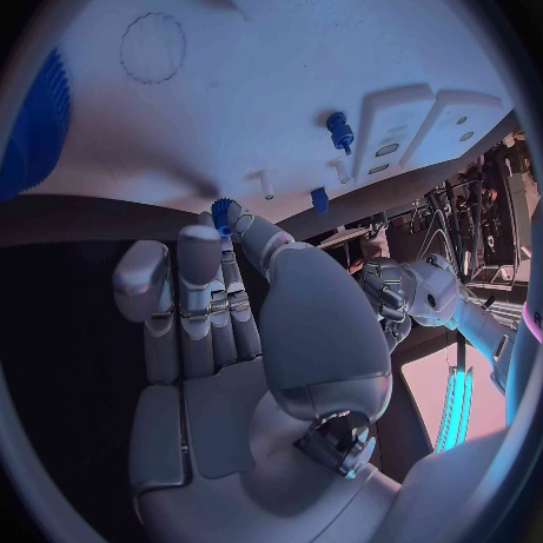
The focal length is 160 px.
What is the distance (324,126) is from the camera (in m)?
0.086

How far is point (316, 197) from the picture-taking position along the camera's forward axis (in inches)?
7.24

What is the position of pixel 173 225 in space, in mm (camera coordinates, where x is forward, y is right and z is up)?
(166, -118, 44)

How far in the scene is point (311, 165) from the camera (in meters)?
0.131

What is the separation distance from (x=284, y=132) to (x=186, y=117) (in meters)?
0.059

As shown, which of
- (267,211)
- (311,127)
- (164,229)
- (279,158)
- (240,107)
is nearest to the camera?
(240,107)

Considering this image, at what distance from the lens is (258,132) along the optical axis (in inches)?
3.14

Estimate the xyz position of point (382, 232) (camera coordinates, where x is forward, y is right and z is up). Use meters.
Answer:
(1.341, 1.100, 0.301)

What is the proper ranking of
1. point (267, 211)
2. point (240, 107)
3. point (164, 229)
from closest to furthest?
point (240, 107), point (164, 229), point (267, 211)

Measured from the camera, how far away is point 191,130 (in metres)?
0.061

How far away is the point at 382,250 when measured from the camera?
54.65 inches

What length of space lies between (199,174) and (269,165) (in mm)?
54

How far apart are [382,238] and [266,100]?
5.680 ft

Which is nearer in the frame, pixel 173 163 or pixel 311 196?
pixel 173 163

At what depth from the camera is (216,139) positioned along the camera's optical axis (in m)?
0.074

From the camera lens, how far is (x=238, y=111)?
62 millimetres

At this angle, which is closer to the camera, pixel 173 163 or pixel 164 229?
pixel 173 163

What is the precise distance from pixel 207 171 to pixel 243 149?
28 mm

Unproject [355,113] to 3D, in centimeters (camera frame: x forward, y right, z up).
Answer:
(7.6, 5.6, 8.3)

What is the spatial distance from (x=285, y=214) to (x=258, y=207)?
7.7cm

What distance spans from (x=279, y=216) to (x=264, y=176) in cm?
13.1

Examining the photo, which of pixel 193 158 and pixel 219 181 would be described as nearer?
pixel 193 158

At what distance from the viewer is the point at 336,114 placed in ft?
0.249
